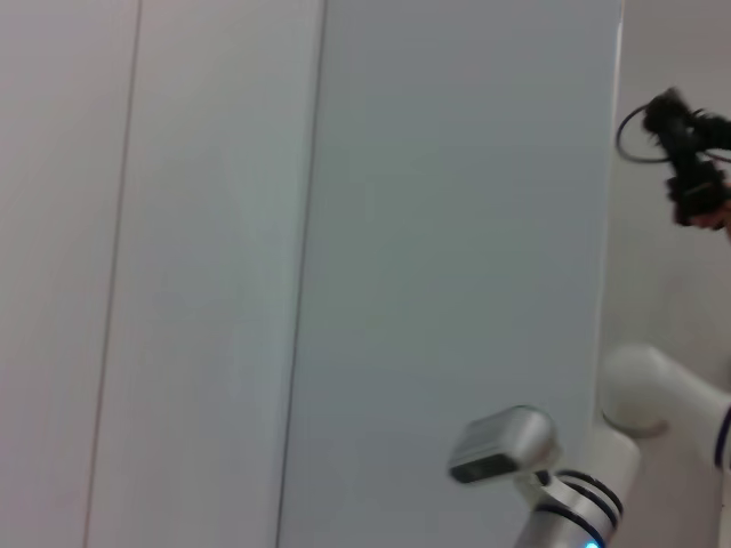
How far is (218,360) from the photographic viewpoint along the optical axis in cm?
74.6

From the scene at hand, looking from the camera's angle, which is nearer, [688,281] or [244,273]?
[244,273]

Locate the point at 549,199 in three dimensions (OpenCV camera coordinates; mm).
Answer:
(234, -95, 851)

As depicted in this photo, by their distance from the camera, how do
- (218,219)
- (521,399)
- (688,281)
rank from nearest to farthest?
1. (218,219)
2. (521,399)
3. (688,281)

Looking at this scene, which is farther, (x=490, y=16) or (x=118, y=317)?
(x=490, y=16)

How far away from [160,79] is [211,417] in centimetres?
34.9

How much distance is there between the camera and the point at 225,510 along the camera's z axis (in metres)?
0.79

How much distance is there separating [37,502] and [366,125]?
591 mm

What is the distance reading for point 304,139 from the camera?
909 mm

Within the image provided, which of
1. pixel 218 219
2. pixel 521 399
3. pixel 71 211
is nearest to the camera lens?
pixel 71 211

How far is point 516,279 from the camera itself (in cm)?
85.8

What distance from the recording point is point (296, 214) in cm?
90.6

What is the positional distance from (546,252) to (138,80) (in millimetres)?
509

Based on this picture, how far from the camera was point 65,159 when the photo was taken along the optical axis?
20.22 inches

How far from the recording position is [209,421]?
29.09 inches

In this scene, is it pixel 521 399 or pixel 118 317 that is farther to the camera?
pixel 521 399

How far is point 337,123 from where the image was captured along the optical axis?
0.92 metres

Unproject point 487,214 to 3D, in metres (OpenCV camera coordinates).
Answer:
(0.161, -0.079, 0.868)

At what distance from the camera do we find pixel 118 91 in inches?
22.08

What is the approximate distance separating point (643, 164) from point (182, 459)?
1506 mm

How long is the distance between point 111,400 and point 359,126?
491 mm

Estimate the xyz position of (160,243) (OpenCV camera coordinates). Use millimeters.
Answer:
(-178, -30, 629)

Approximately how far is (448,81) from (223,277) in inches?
15.22
